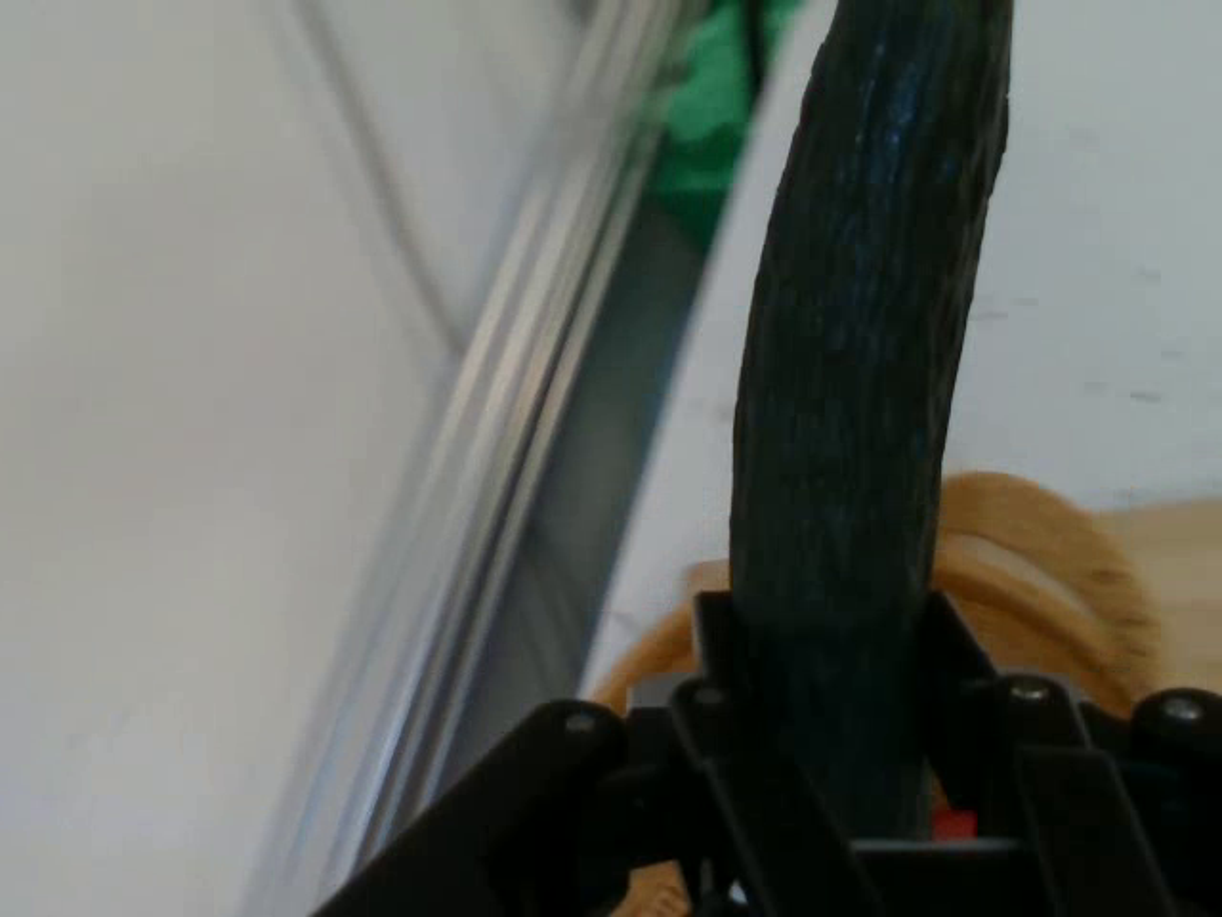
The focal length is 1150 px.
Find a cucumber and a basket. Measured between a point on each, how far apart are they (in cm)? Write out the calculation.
Cucumber: at (871, 419), depth ≈ 15.3 cm
Basket: at (1053, 572), depth ≈ 39.9 cm
Gap in the image plane ≈ 12.5 cm
Depth gap = 39.9 - 15.3 = 24.6 cm
Total distance = sqrt(gap in the image plane^2 + depth gap^2) = sqrt(12.5^2 + 24.6^2) = 27.6 cm
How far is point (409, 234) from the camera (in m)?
0.769
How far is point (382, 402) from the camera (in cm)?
75.5
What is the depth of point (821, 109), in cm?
14.9
